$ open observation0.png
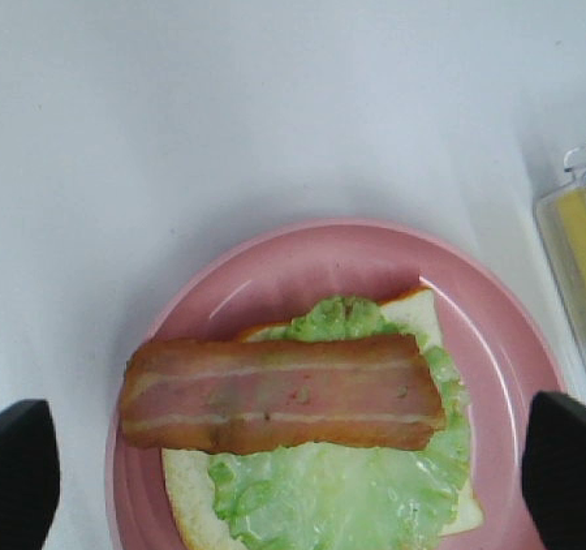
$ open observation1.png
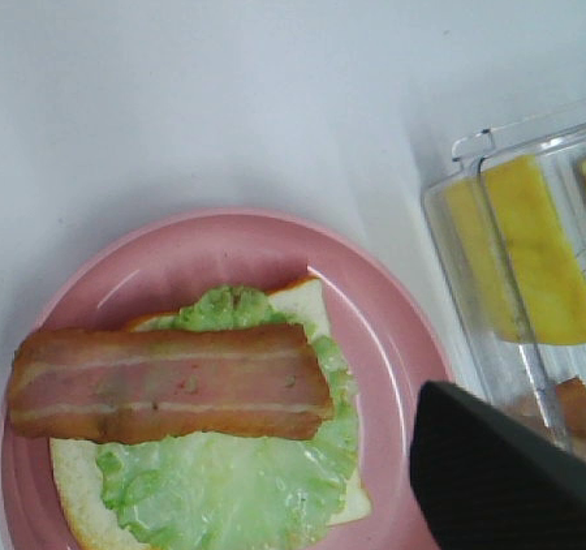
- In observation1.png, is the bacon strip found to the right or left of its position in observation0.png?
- Left.
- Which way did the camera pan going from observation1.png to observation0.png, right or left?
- Left.
